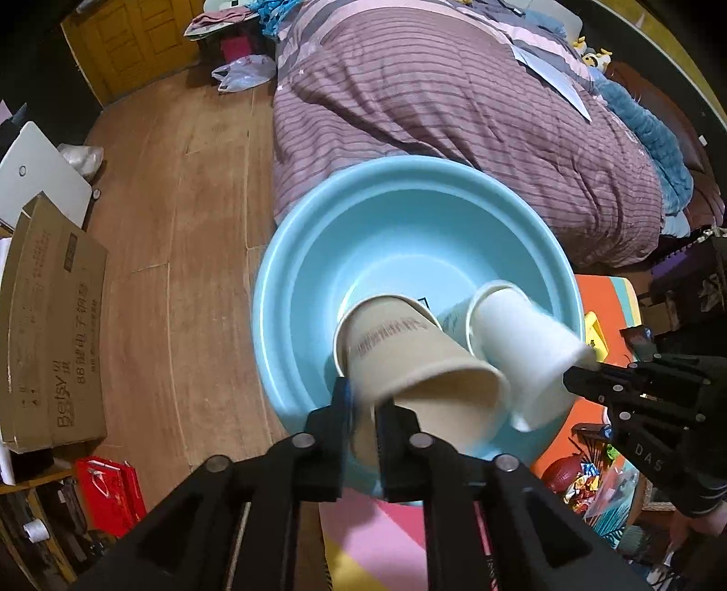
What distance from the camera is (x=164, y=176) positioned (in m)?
0.849

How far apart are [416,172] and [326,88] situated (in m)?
0.298

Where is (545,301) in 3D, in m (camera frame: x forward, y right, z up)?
(0.218, 0.175, 0.012)

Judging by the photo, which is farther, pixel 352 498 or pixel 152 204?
pixel 152 204

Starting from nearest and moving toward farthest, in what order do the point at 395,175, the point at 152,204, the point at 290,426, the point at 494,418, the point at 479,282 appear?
1. the point at 494,418
2. the point at 290,426
3. the point at 395,175
4. the point at 479,282
5. the point at 152,204

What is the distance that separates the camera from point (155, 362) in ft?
2.338

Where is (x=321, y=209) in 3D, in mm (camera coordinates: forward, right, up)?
(193, -27, 77)

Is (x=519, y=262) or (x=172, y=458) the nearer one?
(x=519, y=262)

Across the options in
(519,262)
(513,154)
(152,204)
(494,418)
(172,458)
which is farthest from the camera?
(152,204)

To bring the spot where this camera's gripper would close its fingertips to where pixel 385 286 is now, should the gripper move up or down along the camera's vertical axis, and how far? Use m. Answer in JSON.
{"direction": "up", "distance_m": 0.062}

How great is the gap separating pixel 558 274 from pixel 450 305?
116 millimetres

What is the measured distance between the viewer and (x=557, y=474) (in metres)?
0.231

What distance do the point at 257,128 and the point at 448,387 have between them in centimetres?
122.7

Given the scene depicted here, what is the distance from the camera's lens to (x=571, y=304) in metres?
0.194

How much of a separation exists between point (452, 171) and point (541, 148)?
345mm

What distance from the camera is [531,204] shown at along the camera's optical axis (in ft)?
1.294

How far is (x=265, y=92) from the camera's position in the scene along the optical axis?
0.990 m

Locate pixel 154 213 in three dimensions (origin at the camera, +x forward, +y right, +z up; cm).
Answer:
(81.3, -78.7, 39.0)

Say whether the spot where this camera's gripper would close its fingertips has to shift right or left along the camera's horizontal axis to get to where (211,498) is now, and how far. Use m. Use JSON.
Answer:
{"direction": "left", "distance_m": 0.039}

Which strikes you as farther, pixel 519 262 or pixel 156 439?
pixel 156 439

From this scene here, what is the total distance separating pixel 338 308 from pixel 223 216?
2.598ft

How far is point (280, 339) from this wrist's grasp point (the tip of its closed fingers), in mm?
69

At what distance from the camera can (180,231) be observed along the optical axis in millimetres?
806

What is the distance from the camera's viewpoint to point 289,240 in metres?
0.179

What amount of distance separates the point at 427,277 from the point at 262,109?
1228 mm

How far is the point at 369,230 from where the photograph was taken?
0.244m

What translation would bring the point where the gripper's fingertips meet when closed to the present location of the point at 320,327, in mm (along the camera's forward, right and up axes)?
(109, -33, 24)
